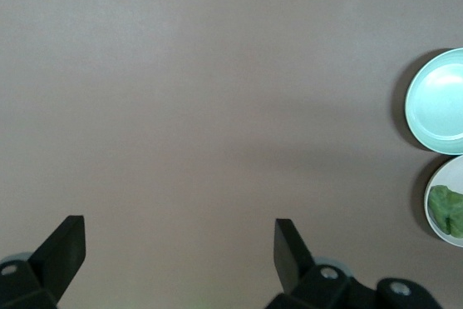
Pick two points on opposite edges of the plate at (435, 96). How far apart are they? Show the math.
Real size ≈ 17.1 cm
Edge pixels: (434, 58), (434, 150)
Apparent size = 150 − 58 = 92 px
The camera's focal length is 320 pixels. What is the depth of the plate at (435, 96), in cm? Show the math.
Depth = focal length × real size / apparent size = 320 × 17.1 / 92 = 59.5 cm
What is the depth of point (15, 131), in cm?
64.6
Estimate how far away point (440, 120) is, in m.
0.605
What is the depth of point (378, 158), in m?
0.631
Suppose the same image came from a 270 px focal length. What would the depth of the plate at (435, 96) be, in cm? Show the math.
Depth = focal length × real size / apparent size = 270 × 17.1 / 92 = 50.2 cm
